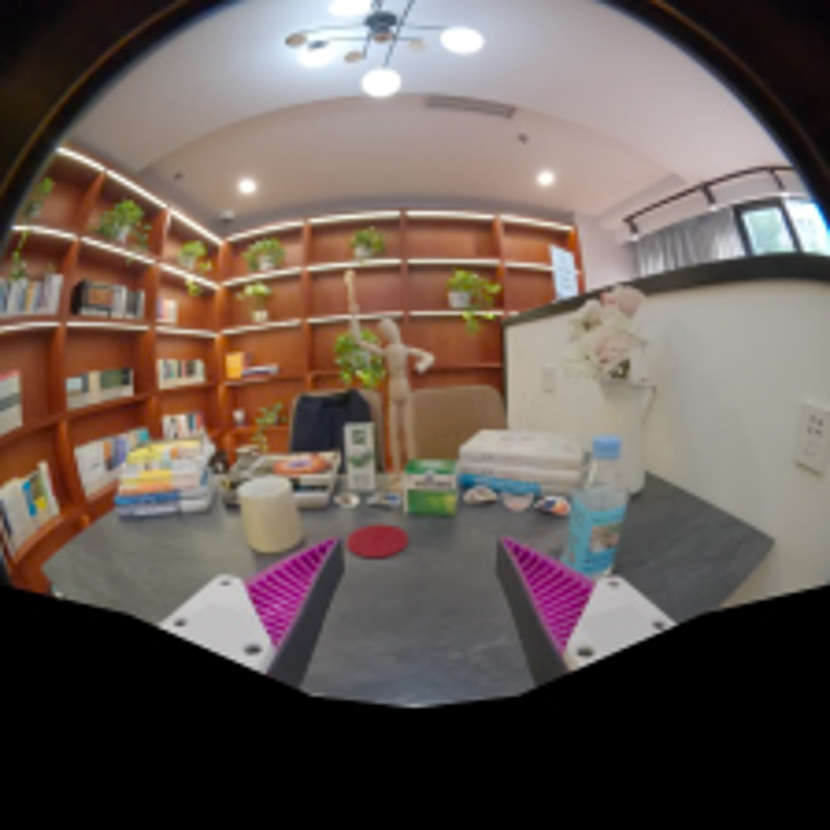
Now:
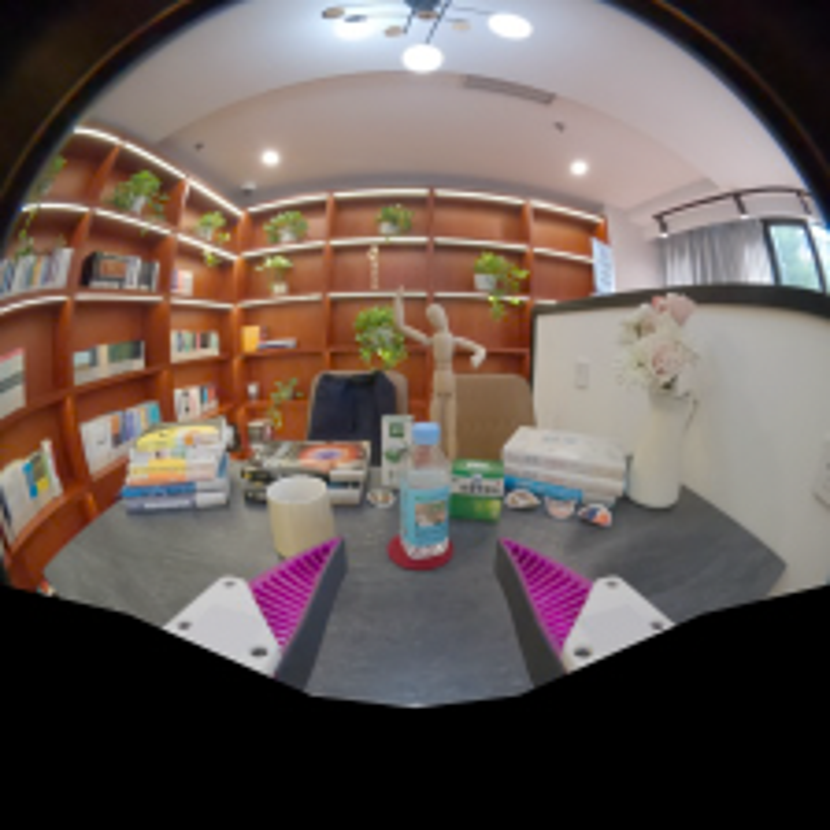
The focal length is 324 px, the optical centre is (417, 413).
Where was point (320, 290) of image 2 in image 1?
[299, 316]
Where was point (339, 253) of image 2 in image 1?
[316, 279]
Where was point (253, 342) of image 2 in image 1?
[237, 369]
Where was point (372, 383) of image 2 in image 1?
[347, 401]
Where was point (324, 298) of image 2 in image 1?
[303, 323]
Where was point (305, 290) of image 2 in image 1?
[285, 316]
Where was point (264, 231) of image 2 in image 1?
[244, 259]
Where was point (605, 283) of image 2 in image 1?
[565, 288]
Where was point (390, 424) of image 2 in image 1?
[353, 431]
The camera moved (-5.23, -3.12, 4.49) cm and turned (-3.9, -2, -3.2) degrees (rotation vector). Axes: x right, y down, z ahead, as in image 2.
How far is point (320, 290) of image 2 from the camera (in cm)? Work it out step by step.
Match in image 1: (299, 316)
Lens distortion: too large to triangulate
Depth: about 236.3 cm
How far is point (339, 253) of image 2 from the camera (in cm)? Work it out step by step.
Match in image 1: (316, 279)
Lens distortion: too large to triangulate
Depth: about 231.0 cm
